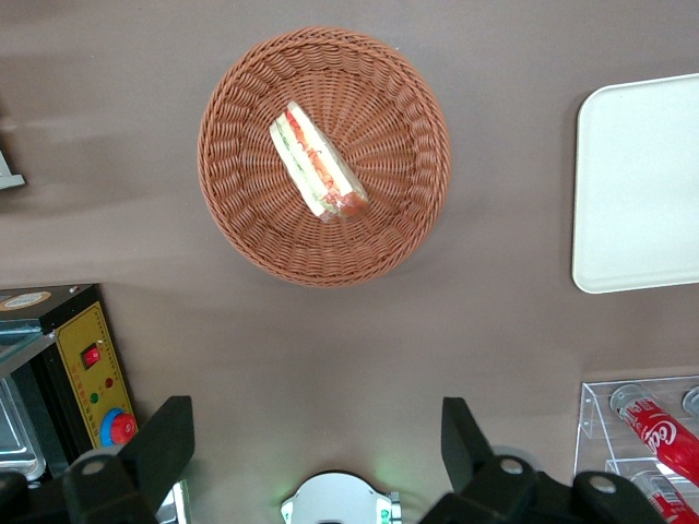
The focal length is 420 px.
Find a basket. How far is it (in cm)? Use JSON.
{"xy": [250, 234], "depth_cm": 53.8}
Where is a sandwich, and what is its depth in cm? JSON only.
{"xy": [317, 163], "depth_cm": 44.3}
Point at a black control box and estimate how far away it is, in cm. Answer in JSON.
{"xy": [87, 371], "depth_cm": 57.2}
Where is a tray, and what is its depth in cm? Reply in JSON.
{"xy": [644, 186], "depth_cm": 53.7}
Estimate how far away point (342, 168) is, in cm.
44.5
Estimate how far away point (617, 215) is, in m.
0.551
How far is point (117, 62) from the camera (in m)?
0.511
